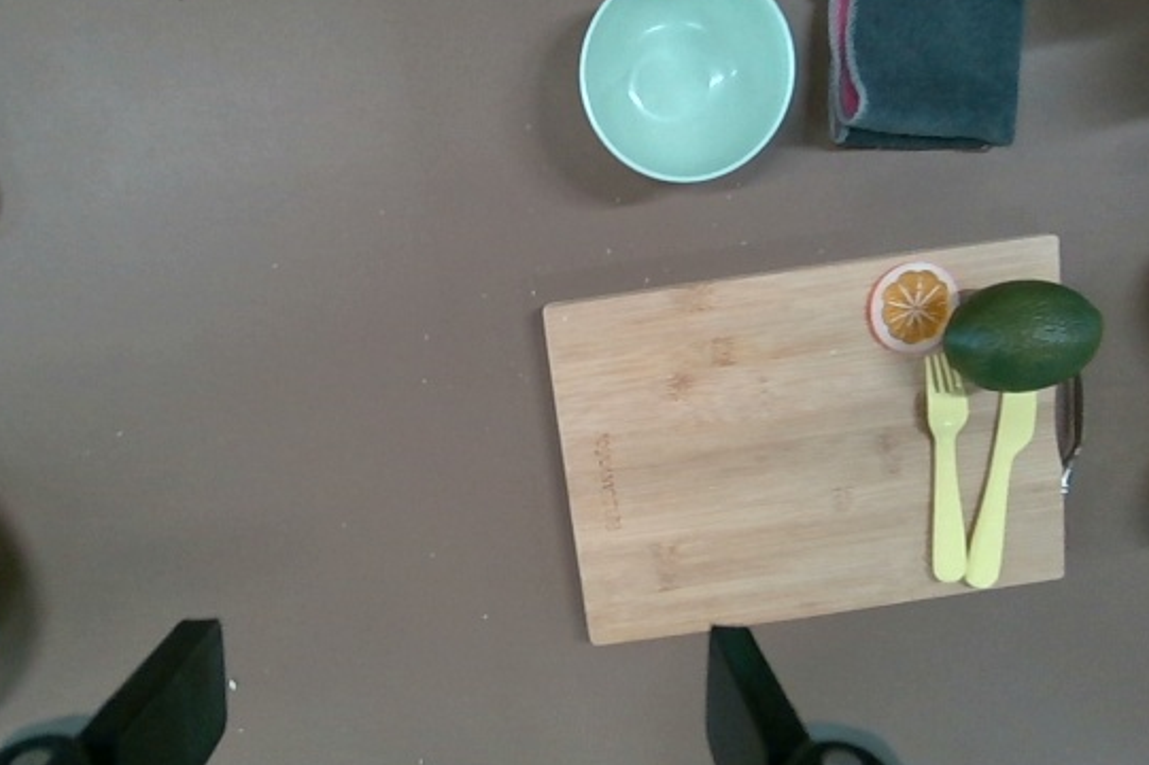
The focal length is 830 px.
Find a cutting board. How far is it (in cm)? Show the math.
Pixel: (746, 436)
Edge pixels: (798, 270), (847, 609)
Size in the image = √((847 - 798)² + (609 - 270)²) = 343 px
Physical size ≈ 23.7 cm
Depth = focal length · physical size / size in the image = 830 · 23.7 / 343 = 57.3 cm
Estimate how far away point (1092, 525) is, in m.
0.564
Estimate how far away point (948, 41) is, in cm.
48.7
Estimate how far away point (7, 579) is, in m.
0.568
